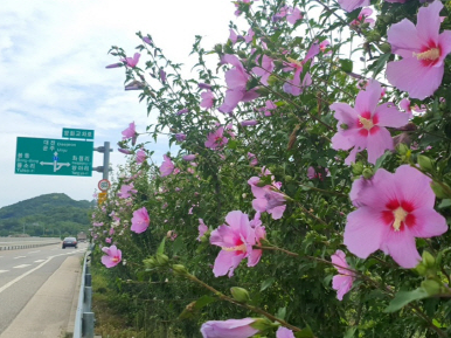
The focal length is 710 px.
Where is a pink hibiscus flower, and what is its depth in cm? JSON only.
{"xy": [394, 216], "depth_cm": 69.0}
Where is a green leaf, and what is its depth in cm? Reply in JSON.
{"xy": [404, 299], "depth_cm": 65.4}
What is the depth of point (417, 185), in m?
0.682
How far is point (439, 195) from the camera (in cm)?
67.8
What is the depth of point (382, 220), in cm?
69.0
